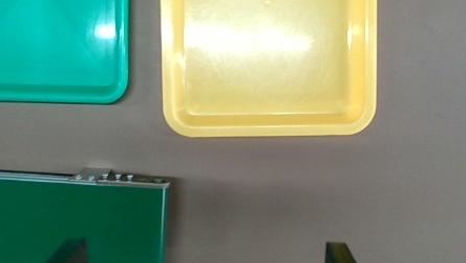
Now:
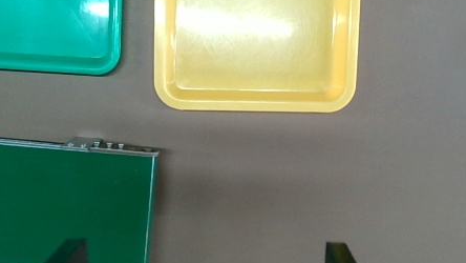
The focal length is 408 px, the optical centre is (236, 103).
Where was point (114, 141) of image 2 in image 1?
[124, 172]
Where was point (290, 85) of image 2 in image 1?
[305, 107]
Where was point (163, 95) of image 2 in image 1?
[173, 122]
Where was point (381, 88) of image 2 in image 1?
[403, 107]
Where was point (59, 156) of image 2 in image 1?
[66, 189]
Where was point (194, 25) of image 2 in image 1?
[203, 49]
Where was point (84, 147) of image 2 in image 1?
[92, 180]
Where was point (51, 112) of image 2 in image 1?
[60, 143]
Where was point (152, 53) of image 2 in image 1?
[161, 78]
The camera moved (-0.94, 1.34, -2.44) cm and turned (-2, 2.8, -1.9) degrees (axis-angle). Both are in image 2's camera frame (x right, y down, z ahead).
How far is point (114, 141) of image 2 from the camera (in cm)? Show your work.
Match in image 1: (124, 172)
Lens distortion: small
Without the rotation = (124, 172) rotated by (2, -2.8, 1.9) degrees = (101, 154)
Shift in x = 101 − 114 = -13 px
Pixels from centre = 101 − 236 = -135 px
Depth = (focal length × move right − pixels from centre × move ahead) ÷ shift = (408 × (-0.94) − (-135) × (-2.44)) ÷ (-13) = (-383.52 − 329.4) ÷ (-13) = -712.92 ÷ (-13) = 54.8 cm
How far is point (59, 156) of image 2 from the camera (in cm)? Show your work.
Match in image 1: (66, 189)
Lens distortion: small
Without the rotation = (66, 189) rotated by (2, -2.8, 1.9) degrees = (41, 170)
Shift in x = 41 − 59 = -18 px
Pixels from centre = 41 − 236 = -195 px
Depth = (focal length × move right − pixels from centre × move ahead) ÷ shift = (408 × (-0.94) − (-195) × (-2.44)) ÷ (-18) = (-383.52 − 475.8) ÷ (-18) = -859.32 ÷ (-18) = 47.7 cm
